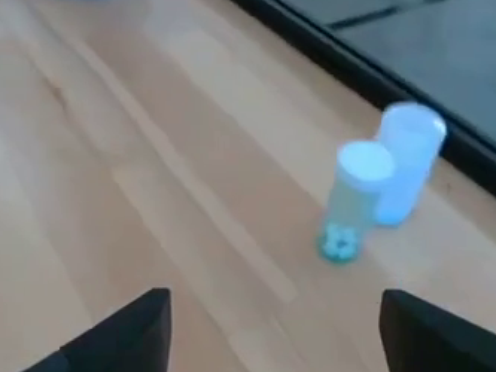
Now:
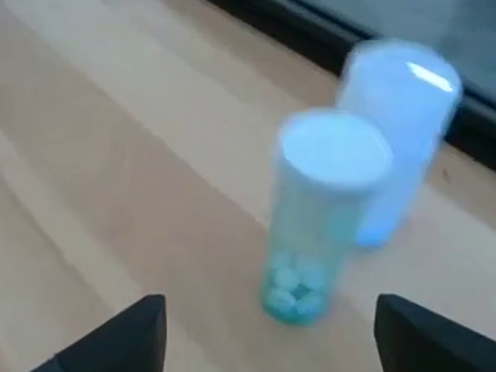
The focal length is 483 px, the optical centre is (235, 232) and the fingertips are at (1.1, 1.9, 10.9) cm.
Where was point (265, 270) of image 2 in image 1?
[322, 229]
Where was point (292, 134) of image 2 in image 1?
[345, 153]
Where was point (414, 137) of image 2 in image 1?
[416, 161]
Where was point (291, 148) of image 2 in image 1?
[344, 160]
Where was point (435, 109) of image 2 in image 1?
[429, 146]
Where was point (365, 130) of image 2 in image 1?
[386, 154]
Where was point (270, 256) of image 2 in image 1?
[326, 220]
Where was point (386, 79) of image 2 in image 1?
[401, 126]
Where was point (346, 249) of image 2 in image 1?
[371, 222]
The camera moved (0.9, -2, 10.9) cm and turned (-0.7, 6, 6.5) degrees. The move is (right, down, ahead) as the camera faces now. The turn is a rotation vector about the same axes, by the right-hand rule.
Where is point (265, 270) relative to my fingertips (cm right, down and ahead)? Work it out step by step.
Same point in image 1: (322, 229)
Lens distortion: small
With the camera's turn undone = (322, 229) rotated by (0.7, -6, -6.5) degrees = (269, 216)
Shift in y = 216 - 270 = -54 px
Pixels from centre = 216 - 232 = -16 px
Depth = (focal length · move down - pixels from centre · move ahead) / shift = (483 · (-2) - (-16) · 10.9) / (-54) = (-966 - (-174.4)) / (-54) = -791.6 / (-54) = 14.7 cm
Right of the camera = (x - centre x) · depth / focal length = (265 - 235) · 14.7 / 483 = 0.9 cm
Down from the camera = (y - centre y) · depth / focal length = (270 - 232) · 14.7 / 483 = 1.2 cm
From the fingertips = (right, down, depth) - fingertips = (0.9, 1.2, 14.7) - (1.1, 1.9, 10.9) = (-0.2, -0.7, 3.8) cm
Between the fingers? no
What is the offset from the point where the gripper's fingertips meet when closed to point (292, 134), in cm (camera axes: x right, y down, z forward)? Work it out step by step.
Same point in image 1: (345, 153)
Lens distortion: small
With the camera's turn undone = (345, 153) rotated by (0.7, -6, -6.5) degrees = (283, 139)
Shift in x = 283 - 292 = -9 px, too small to triangulate
Estimated depth ≈ 11.2 cm
Right of the camera = (x - centre x) · depth / focal length = (292 - 235) · 11.2 / 483 = 1.3 cm
Down from the camera = (y - centre y) · depth / focal length = (134 - 232) · 11.2 / 483 = -2.3 cm
From the fingertips = (right, down, depth) - fingertips = (1.3, -2.3, 11.2) - (1.1, 1.9, 10.9) = (0.2, -4.2, 0.3) cm
Between the fingers? no
